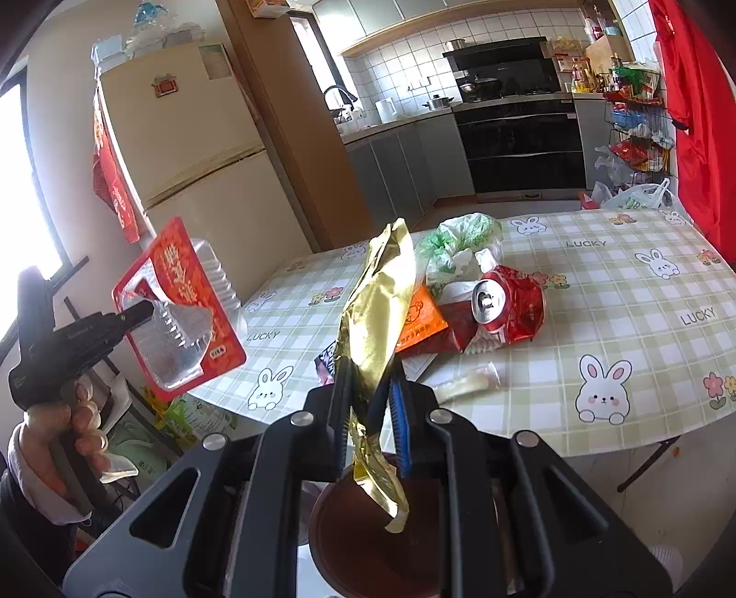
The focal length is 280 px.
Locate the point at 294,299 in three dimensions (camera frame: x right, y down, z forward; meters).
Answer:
(-0.177, 0.011, 0.662)

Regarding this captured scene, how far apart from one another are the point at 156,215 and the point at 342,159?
30.19 inches

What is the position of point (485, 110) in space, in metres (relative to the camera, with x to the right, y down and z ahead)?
(0.813, -1.288, 1.550)

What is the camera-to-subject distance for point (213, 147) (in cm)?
68.1

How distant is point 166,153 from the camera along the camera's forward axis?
1.851ft

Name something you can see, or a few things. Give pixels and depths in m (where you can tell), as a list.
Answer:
- tabletop (643, 294)
- gold foil bag (377, 304): 0.114 m
- brown bin (349, 520): 0.358 m

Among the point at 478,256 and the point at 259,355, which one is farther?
the point at 259,355

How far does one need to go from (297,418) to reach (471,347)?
30.6cm

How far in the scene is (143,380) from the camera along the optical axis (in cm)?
97.9

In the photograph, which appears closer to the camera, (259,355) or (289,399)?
(289,399)

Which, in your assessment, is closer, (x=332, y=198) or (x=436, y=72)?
(x=332, y=198)

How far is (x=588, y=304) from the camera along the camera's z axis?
32.3 centimetres

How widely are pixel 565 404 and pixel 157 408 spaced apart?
1325 mm

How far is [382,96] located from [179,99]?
7.687 feet

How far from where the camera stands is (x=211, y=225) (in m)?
0.718

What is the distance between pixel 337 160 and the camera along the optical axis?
3.490 ft

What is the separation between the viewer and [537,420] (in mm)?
236

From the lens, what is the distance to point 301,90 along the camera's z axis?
86.1cm
